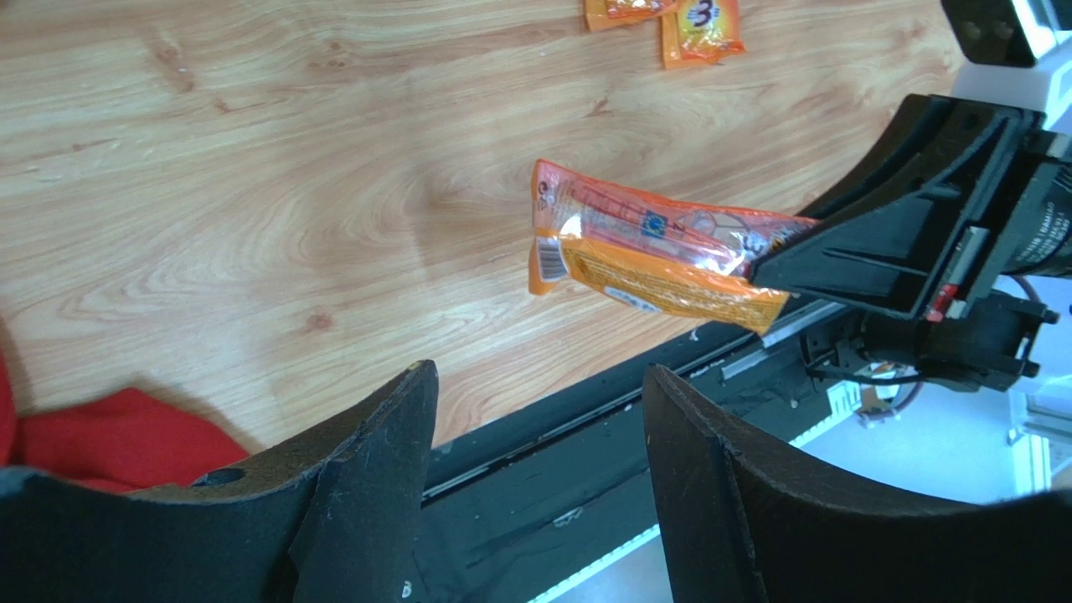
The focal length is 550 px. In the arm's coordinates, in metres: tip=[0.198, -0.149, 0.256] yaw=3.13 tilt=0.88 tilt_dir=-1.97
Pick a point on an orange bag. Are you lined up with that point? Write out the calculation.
Orange bag: pixel (657, 249)
Going straight down, the gripper lands at: (395, 308)
Error right in the image ≈ 0.104 m
Error up in the image ≈ 0.038 m
Image right, in the arm's axes = (cos(yaw), sin(yaw)) = (cos(3.13), sin(3.13)) = (-1.000, 0.012)
Image up, in the arm's axes = (-sin(yaw), cos(yaw)) = (-0.012, -1.000)
Move = error right · image right + error up · image up = 0.104 · (-1.000, 0.012) + 0.038 · (-0.012, -1.000) = (-0.104, -0.037) m
Goal = tip + move = (0.198, -0.149) + (-0.104, -0.037) = (0.094, -0.186) m
Length of the move = √((-0.104)² + (-0.037)²) = 0.110 m
Lined up (within 0.02 m)? 0.110 ≥ 0.02, so no
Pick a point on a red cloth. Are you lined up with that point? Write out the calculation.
Red cloth: pixel (124, 445)
Going straight down, the gripper lands at: (395, 308)
Error right in the image ≈ -0.153 m
Error up in the image ≈ -0.071 m
Image right, in the arm's axes = (cos(yaw), sin(yaw)) = (cos(3.13), sin(3.13)) = (-1.000, 0.012)
Image up, in the arm's axes = (-sin(yaw), cos(yaw)) = (-0.012, -1.000)
Move = error right · image right + error up · image up = -0.153 · (-1.000, 0.012) + (-0.071) · (-0.012, -1.000) = (0.154, 0.069) m
Goal = tip + move = (0.198, -0.149) + (0.154, 0.069) = (0.352, -0.080) m
Length of the move = √(0.154² + 0.069²) = 0.169 m
Lined up (within 0.02 m)? 0.169 ≥ 0.02, so no
